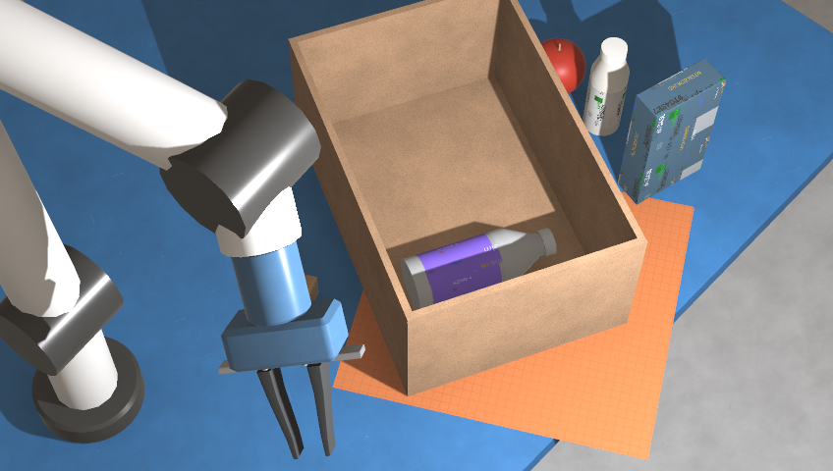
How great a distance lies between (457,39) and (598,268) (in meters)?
0.38

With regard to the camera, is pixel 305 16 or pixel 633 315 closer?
pixel 633 315

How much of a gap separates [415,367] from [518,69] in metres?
0.40

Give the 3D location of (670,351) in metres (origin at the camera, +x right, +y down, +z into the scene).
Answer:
(0.406, 0.186, 2.378)

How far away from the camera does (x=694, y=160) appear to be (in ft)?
5.69

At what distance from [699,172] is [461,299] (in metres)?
0.43

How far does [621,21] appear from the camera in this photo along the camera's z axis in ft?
6.19

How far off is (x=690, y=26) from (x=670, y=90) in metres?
0.30

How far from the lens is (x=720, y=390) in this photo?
2342mm

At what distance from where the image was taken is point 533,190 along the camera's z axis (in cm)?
174.3

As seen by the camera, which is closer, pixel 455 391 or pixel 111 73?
pixel 111 73

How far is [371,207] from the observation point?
68.10 inches

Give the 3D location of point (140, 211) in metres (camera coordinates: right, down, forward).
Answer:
(-0.320, -0.028, 1.729)

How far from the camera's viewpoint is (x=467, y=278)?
1.62 m

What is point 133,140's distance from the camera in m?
1.14

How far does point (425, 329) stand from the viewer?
4.886ft

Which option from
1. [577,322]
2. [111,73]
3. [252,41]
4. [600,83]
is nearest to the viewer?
[111,73]

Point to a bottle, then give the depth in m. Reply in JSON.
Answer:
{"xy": [472, 264], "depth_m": 1.621}
